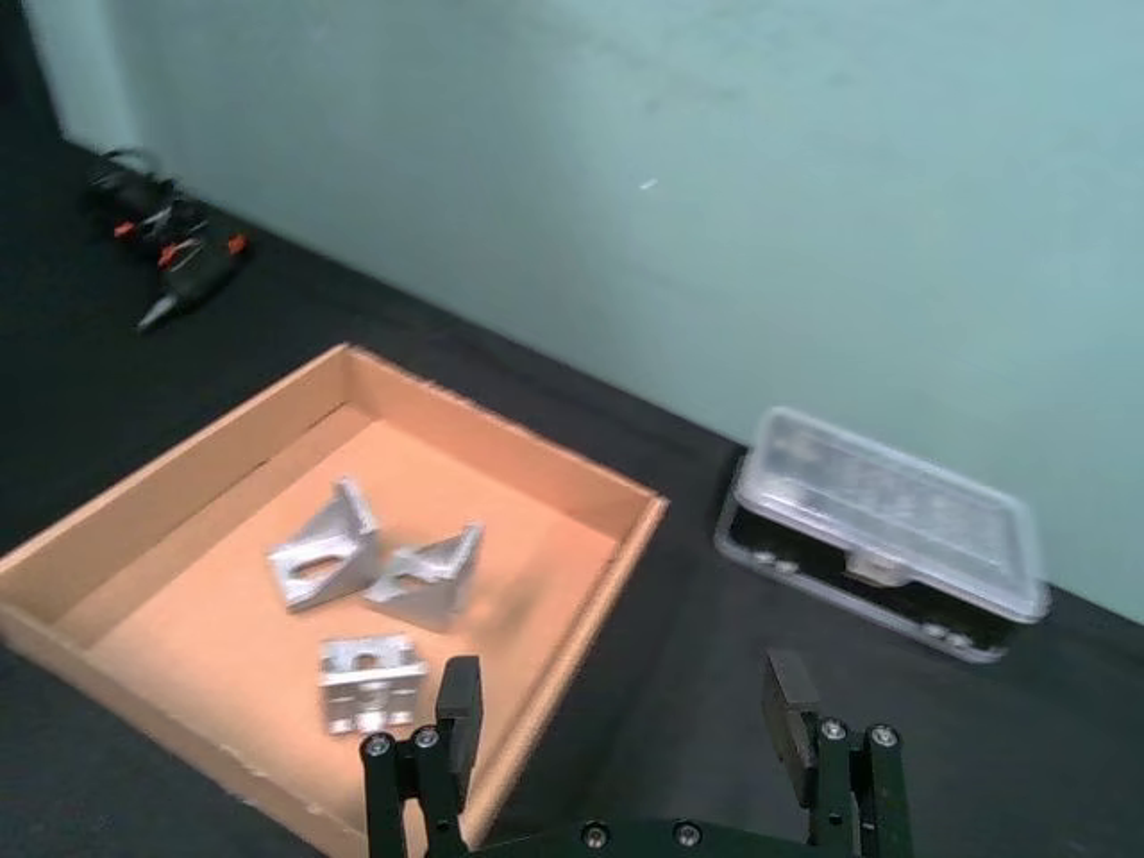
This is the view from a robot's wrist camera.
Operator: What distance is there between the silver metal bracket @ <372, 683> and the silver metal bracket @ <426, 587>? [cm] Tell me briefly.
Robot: Approximately 5.3 centimeters.
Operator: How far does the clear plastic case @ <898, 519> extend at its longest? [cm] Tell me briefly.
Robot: 16.1 centimeters end to end.
